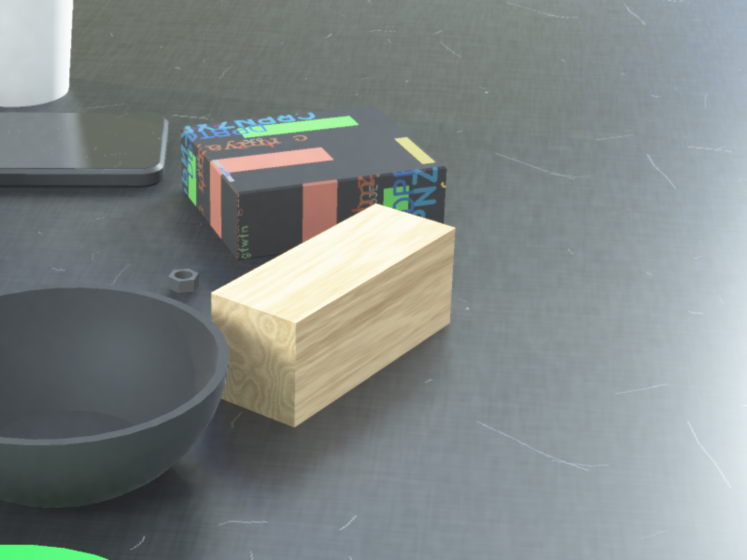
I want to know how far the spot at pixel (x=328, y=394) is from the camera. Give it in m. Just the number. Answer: 0.540
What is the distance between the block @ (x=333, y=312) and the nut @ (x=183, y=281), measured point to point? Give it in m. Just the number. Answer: 0.097
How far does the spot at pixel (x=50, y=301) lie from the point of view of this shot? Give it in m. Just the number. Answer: 0.530
